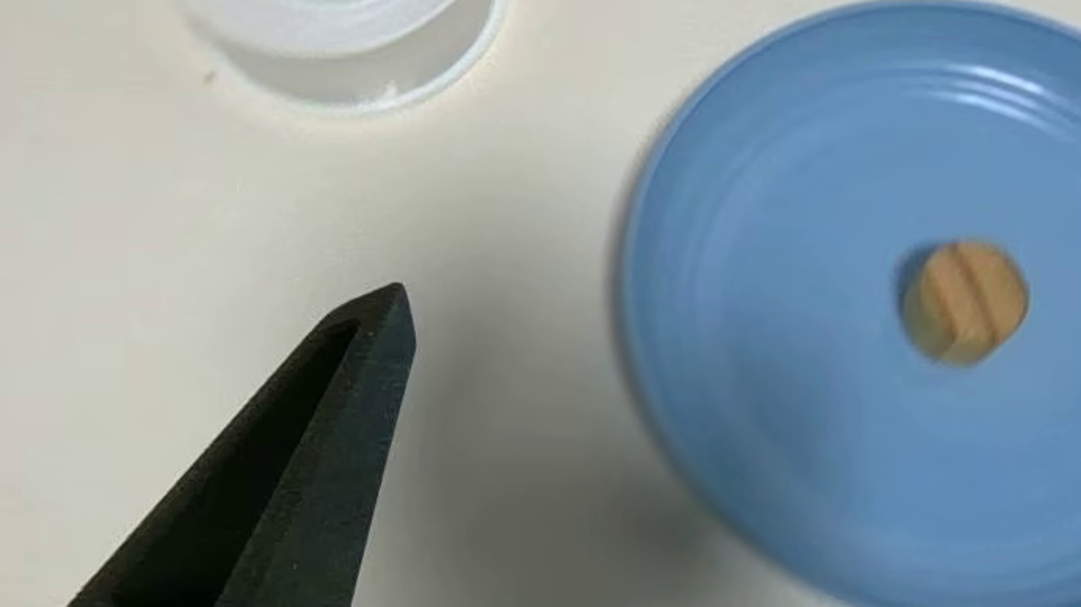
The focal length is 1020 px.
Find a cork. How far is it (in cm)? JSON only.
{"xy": [965, 303], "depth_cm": 28.9}
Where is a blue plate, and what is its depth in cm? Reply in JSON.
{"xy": [959, 491], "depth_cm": 29.3}
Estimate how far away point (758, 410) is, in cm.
29.6
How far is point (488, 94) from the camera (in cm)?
33.0
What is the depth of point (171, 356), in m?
0.291
